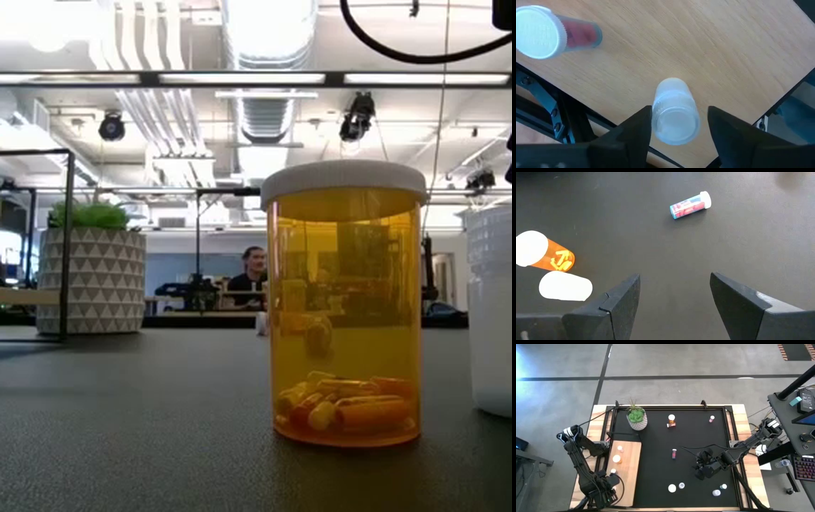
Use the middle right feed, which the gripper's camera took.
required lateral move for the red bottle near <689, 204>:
right
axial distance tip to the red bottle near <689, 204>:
6 inches
